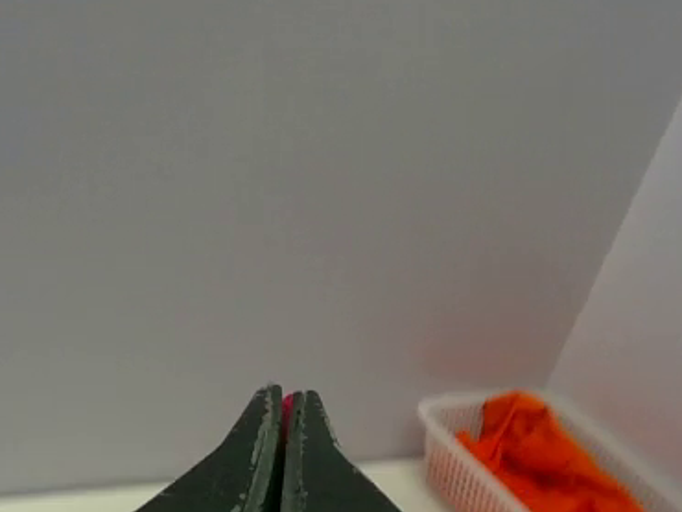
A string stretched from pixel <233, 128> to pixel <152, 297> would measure 6.8 in.
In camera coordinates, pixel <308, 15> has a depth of 23.9 in.
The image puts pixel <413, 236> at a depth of 30.8 in.
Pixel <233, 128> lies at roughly 24.5 in from the camera.
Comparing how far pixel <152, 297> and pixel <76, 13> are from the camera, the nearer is pixel <76, 13>.
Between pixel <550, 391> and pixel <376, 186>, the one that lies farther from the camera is pixel <550, 391>.
